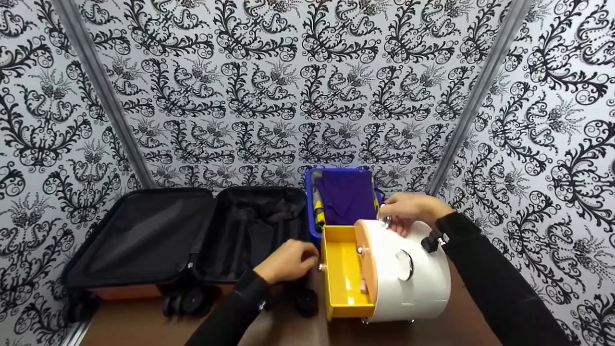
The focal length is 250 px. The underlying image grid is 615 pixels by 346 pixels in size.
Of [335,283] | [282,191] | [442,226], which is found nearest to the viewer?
[442,226]

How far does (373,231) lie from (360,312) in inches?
7.04

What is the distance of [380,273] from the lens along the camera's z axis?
0.538 metres

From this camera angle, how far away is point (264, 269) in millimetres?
550

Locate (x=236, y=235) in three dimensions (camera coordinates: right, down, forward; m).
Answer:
(-0.232, 0.217, 0.840)

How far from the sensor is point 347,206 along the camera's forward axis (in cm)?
88.9

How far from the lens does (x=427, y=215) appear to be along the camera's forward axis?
557 mm

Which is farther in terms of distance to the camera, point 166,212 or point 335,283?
point 166,212

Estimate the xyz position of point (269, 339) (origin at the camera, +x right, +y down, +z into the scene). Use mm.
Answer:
(-92, 419, 624)

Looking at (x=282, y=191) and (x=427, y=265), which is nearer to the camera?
(x=427, y=265)

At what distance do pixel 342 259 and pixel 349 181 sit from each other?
331 millimetres

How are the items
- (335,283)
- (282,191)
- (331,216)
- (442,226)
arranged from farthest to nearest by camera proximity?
(282,191), (331,216), (335,283), (442,226)

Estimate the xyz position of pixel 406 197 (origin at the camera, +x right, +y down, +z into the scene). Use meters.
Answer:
(0.234, 0.062, 0.583)

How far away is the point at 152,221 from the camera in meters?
0.809

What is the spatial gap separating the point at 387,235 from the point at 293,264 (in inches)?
9.08

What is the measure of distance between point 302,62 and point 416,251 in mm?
595

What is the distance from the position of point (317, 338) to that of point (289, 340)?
0.070 metres

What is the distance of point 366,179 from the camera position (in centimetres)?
100.1

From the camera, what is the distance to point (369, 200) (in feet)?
3.076

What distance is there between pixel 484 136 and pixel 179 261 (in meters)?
1.019

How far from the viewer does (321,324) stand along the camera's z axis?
2.198 ft

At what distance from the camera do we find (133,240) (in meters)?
0.753
